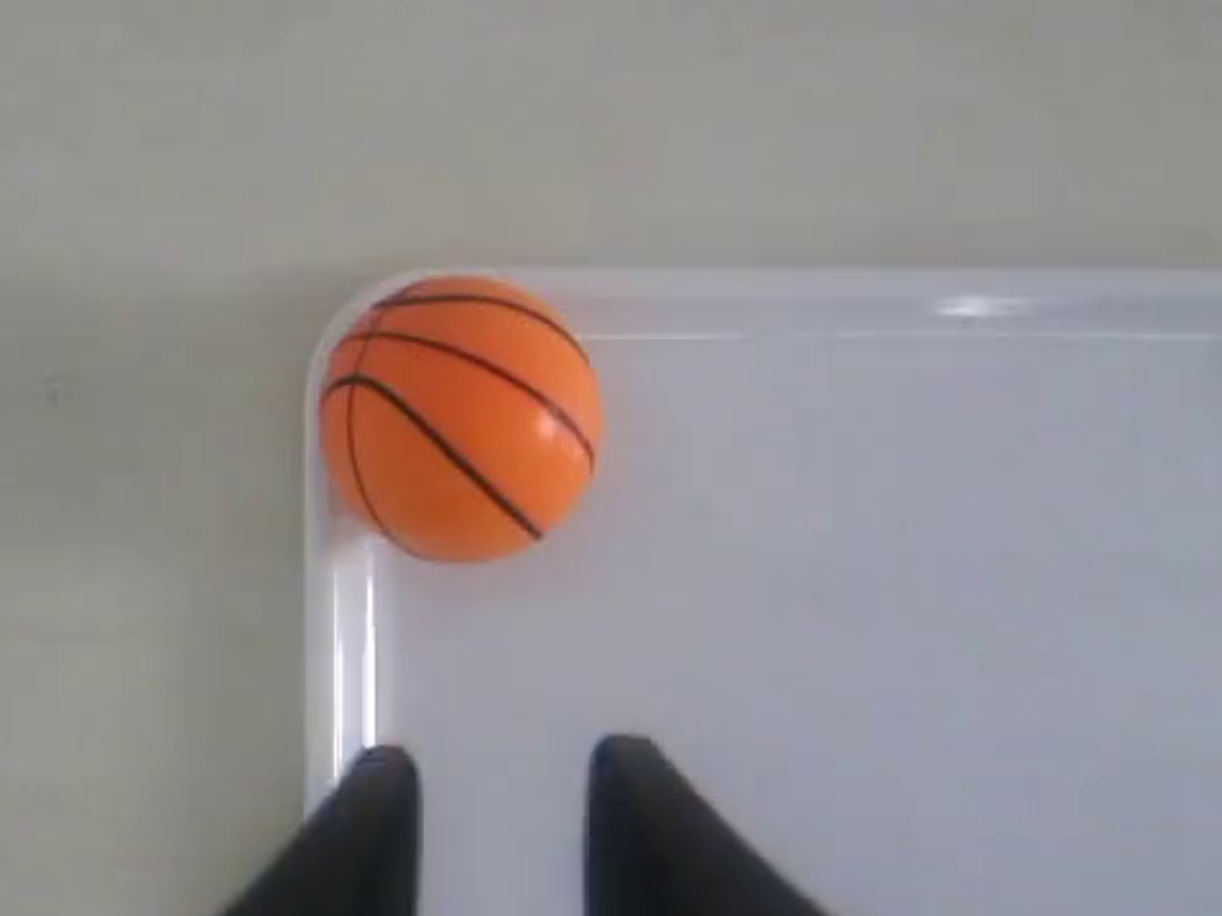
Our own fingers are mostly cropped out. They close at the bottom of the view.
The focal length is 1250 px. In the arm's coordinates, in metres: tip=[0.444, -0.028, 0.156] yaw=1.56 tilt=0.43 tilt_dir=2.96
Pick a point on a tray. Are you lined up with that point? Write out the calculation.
Tray: pixel (968, 639)
Spot straight below the gripper: (452, 739)
Gap right in the image ≈ 0.124 m
Gap up in the image ≈ 0.023 m
Image right, in the arm's axes = (cos(yaw), sin(yaw)) = (cos(1.56), sin(1.56)) = (0.011, 1.000)
Image up, in the arm's axes = (-sin(yaw), cos(yaw)) = (-1.000, 0.011)
Move = gap right × image right + gap up × image up = 0.124 × (0.011, 1.000) + 0.023 × (-1.000, 0.011) = (-0.022, 0.124) m
New position = tip + move = (0.444, -0.028) + (-0.022, 0.124) = (0.422, 0.096) m
Length of the move = √((-0.022)² + 0.124²) = 0.126 m
Lined up (within 0.02 m)? 0.126 ≥ 0.02, so no
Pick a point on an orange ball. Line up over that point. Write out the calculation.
Orange ball: pixel (460, 419)
Spot straight below the gripper: (452, 739)
Gap right in the image ≈ -0.001 m
Gap up in the image ≈ 0.065 m
Image right, in the arm's axes = (cos(yaw), sin(yaw)) = (cos(1.56), sin(1.56)) = (0.011, 1.000)
Image up, in the arm's axes = (-sin(yaw), cos(yaw)) = (-1.000, 0.011)
Move = gap right × image right + gap up × image up = -0.001 × (0.011, 1.000) + 0.065 × (-1.000, 0.011) = (-0.065, 0.000) m
New position = tip + move = (0.444, -0.028) + (-0.065, 0.000) = (0.379, -0.028) m
Length of the move = √((-0.065)² + 0.000²) = 0.065 m
Lined up to begin with (within 0.02 m)? 0.065 ≥ 0.02, so no
